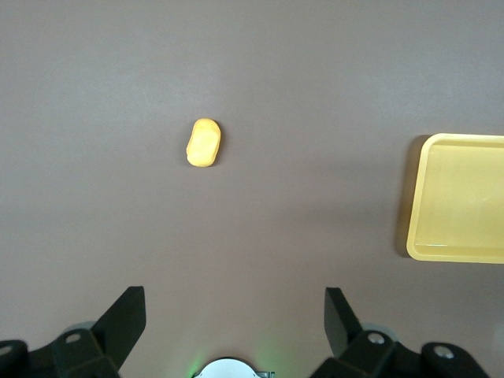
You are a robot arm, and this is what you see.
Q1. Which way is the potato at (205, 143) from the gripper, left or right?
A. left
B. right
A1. A. left

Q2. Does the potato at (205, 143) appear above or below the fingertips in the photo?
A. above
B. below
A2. A. above

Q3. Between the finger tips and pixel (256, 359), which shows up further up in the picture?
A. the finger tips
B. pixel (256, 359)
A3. A. the finger tips

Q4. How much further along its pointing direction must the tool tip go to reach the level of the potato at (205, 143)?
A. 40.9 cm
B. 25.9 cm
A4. A. 40.9 cm

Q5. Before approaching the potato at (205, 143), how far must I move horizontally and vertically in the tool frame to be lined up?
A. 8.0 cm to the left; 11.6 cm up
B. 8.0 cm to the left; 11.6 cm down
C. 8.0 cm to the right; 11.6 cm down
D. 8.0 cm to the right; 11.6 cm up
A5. A. 8.0 cm to the left; 11.6 cm up

